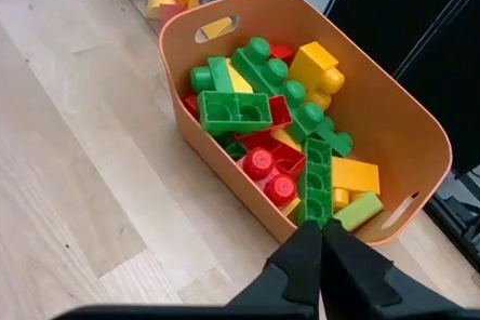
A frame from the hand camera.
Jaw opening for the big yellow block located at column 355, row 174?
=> around 36 mm
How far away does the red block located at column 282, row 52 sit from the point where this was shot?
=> around 414 mm
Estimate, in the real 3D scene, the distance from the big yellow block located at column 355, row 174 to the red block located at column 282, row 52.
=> around 168 mm
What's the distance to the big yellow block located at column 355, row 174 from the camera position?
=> around 401 mm
